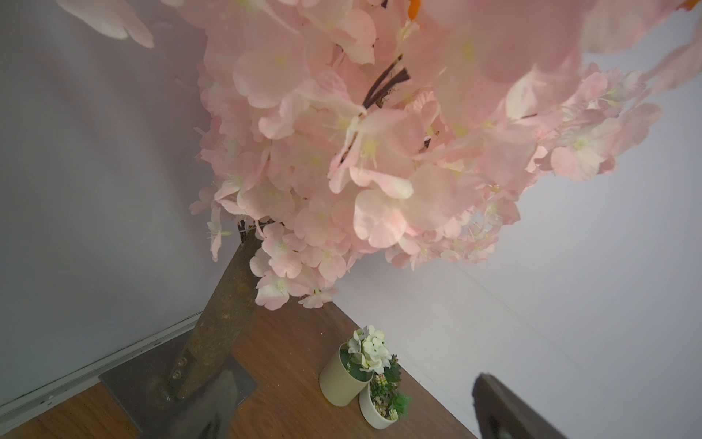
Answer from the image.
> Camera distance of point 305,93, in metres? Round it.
0.08 m
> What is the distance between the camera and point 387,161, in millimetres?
89 mm
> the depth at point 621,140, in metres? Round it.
0.13 m
